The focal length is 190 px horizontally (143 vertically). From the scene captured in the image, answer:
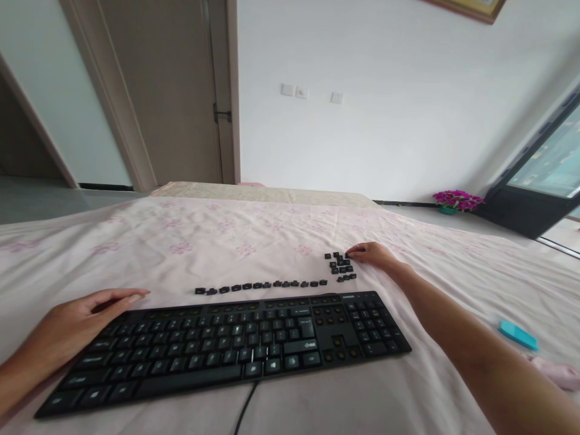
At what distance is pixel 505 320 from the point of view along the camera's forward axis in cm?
33.4

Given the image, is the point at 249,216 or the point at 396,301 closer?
the point at 396,301

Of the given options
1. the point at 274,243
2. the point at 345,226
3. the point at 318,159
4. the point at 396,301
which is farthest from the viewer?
the point at 318,159

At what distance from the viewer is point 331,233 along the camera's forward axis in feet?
1.983

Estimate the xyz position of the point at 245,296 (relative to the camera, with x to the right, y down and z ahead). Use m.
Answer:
(-0.081, 0.195, 0.369)

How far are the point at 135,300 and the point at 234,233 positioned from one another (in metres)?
0.277

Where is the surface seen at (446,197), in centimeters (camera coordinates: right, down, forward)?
(193.3, -32.3, 210.2)

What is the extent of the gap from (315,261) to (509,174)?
116.23 inches

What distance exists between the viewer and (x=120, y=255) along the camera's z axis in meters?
0.466

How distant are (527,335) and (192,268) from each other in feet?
2.235

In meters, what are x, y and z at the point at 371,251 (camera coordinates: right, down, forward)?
(0.193, 0.107, 0.426)

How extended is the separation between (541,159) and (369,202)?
3033mm

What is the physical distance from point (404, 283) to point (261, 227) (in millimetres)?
429

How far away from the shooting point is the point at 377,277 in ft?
1.415

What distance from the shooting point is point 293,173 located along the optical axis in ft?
5.796

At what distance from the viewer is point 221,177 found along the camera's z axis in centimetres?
210.9

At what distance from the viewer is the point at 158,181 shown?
2.093 metres

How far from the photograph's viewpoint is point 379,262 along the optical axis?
15.47 inches

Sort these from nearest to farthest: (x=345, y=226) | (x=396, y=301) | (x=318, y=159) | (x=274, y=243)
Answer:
(x=396, y=301), (x=274, y=243), (x=345, y=226), (x=318, y=159)

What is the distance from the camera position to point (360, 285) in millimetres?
403

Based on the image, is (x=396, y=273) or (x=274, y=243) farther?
(x=274, y=243)

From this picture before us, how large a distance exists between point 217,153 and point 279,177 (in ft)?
2.293

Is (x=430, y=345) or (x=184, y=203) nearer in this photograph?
(x=430, y=345)
